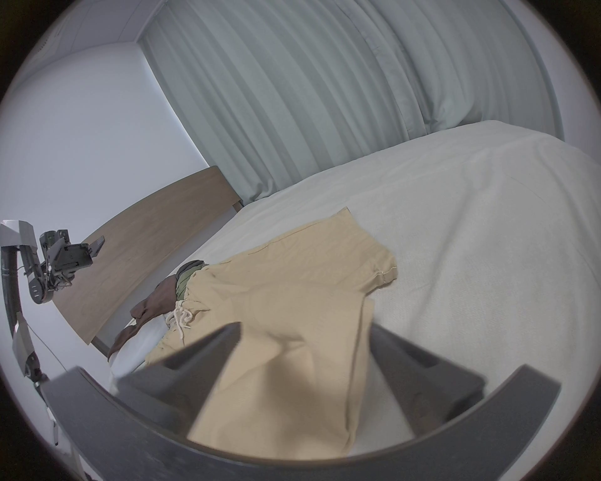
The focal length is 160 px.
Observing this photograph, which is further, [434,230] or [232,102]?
[232,102]

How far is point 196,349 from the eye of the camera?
0.062m

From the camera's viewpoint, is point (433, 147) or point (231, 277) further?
point (433, 147)

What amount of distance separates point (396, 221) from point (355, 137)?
877 mm

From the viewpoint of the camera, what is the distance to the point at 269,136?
3.421 feet

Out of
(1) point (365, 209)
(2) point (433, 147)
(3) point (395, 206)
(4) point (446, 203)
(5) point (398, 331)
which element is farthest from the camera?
(2) point (433, 147)

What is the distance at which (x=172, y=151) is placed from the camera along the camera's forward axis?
987mm

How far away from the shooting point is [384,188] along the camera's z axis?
0.360 m

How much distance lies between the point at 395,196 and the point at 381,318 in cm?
26.9

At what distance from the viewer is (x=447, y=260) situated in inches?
5.18

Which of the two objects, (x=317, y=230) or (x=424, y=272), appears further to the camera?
(x=317, y=230)

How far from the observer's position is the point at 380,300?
147 mm

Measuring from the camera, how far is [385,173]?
450mm

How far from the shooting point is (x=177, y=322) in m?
0.273

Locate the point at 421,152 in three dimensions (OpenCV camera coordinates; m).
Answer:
(0.438, -0.317, 0.455)

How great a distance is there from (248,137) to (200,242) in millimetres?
840

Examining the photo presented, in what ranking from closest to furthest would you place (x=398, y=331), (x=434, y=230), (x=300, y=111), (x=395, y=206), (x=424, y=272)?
(x=398, y=331) → (x=424, y=272) → (x=434, y=230) → (x=395, y=206) → (x=300, y=111)

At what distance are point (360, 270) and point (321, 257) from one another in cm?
9.0

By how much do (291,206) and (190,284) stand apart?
1.472 ft

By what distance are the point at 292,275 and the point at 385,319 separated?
154 millimetres

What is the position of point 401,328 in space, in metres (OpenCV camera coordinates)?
(0.086, 0.074, 0.114)

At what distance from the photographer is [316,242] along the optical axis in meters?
0.303

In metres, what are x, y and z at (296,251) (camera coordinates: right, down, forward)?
(-0.007, 0.020, 0.315)
